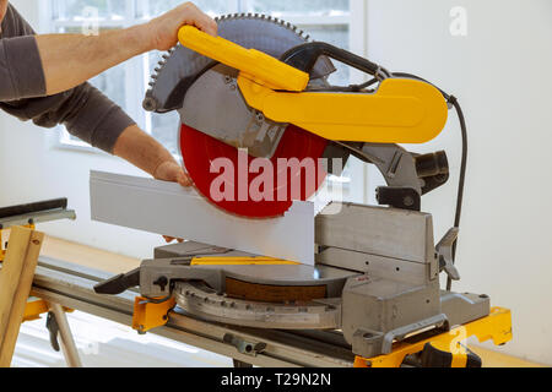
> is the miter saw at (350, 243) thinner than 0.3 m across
no
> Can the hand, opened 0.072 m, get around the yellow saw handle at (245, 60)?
yes
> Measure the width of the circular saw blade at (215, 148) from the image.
0.31 m
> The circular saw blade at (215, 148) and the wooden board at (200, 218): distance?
0.13 m
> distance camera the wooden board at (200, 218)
1.78 m
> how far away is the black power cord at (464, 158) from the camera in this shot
1.70 m
